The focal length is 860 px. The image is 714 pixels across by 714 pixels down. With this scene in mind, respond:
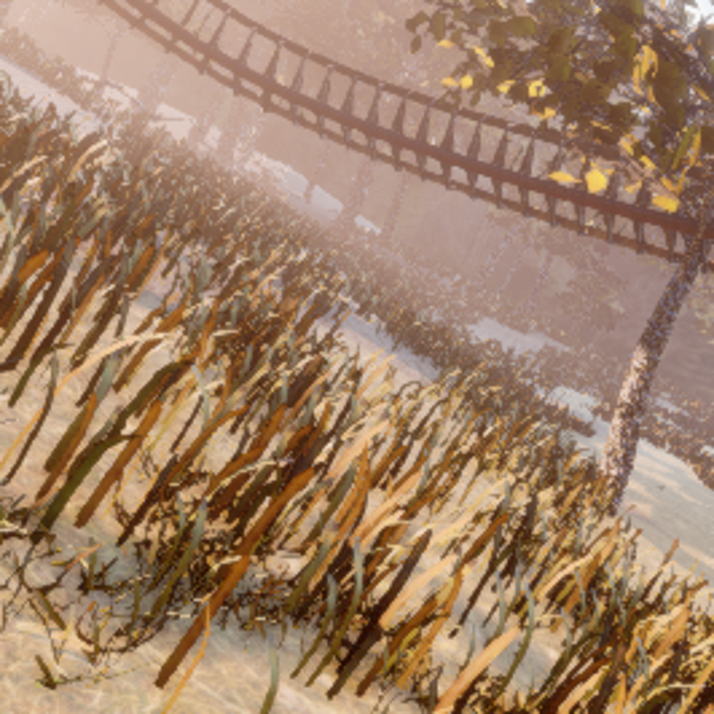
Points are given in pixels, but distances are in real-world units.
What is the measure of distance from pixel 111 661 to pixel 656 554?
52.9 feet

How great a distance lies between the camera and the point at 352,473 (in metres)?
7.49

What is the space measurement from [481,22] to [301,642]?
15.8 m

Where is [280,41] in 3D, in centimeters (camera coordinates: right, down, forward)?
(-193, -923, 2652)

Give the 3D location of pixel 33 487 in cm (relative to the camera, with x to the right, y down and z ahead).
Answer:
(-198, 85, 607)

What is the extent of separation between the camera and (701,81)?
525 inches

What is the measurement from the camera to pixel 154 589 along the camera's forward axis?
566 centimetres

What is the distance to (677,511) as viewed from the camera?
25.2 metres

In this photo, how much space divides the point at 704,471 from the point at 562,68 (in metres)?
24.1

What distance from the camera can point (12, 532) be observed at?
524 centimetres

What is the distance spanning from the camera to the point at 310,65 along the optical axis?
58040 millimetres

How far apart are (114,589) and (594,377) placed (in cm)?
5385

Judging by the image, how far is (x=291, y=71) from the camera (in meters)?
58.2

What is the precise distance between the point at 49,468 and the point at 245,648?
1895 millimetres

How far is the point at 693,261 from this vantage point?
18.8 meters

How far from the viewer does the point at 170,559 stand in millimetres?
5546

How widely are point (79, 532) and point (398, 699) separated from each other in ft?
7.80

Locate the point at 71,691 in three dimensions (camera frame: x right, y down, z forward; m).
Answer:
(-1.29, 1.59, 4.39)

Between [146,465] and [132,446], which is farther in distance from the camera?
[146,465]
